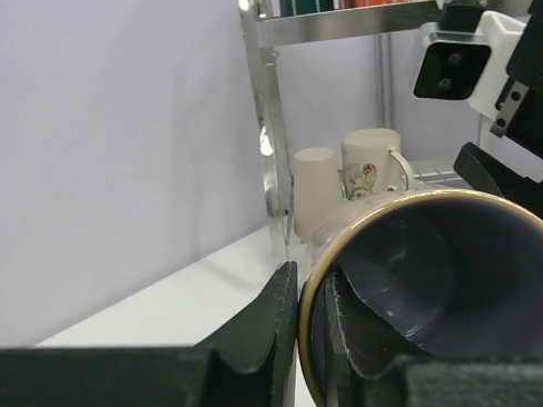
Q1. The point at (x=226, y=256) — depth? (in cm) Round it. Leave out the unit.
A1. 77

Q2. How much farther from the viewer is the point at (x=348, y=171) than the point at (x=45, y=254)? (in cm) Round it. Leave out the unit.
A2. 13

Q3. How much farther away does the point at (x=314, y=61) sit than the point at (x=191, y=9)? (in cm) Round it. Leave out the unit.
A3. 19

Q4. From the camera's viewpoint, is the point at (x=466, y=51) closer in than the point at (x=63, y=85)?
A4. yep

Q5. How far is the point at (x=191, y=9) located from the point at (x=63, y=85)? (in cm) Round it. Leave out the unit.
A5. 22

